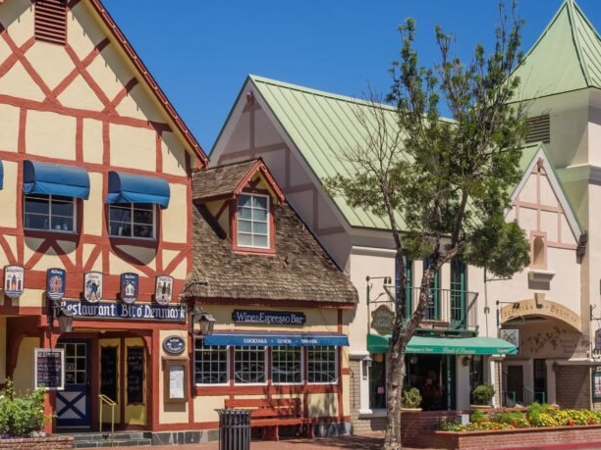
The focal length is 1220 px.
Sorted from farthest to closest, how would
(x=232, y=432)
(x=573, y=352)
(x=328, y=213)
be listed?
(x=573, y=352) > (x=328, y=213) > (x=232, y=432)

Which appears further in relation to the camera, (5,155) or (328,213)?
(328,213)

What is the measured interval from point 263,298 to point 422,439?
17.2 ft

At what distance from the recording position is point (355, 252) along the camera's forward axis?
33.0 meters

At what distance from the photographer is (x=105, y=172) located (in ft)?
89.0

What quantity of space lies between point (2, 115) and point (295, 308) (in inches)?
372

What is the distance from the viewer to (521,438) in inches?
1103

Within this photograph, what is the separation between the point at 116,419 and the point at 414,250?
8.16 m

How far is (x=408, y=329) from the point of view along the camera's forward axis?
2637 cm

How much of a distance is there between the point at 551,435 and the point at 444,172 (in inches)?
273

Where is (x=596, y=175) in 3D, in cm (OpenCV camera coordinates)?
(973, -165, 4049)

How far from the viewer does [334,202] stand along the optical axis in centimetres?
3270

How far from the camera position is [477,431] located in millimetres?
27058

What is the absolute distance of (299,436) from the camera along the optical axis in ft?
99.8

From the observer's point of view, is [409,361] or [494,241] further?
[409,361]

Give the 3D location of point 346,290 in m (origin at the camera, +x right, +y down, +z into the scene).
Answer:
(1.19, 1.73, 32.06)

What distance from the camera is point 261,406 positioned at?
98.3 feet

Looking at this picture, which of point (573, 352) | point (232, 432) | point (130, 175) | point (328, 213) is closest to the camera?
point (232, 432)

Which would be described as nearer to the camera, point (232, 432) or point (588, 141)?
point (232, 432)

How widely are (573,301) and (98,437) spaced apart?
18.9 metres

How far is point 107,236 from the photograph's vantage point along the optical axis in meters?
27.0

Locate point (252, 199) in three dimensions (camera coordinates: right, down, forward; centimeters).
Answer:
(-124, -66, 3153)

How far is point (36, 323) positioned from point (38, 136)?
400cm
